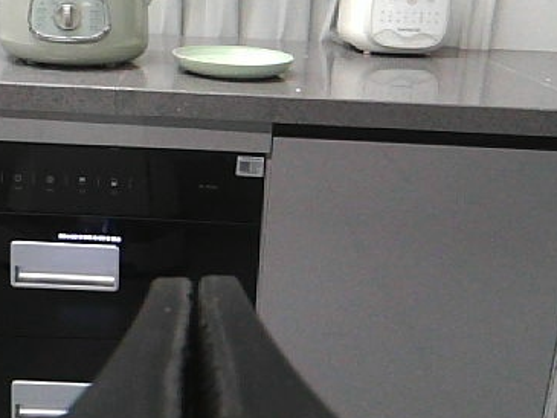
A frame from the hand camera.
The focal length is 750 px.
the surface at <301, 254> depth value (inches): 46
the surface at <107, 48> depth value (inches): 45
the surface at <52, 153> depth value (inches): 42
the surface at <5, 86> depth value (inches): 40
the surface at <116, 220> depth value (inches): 44
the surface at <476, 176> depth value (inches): 45
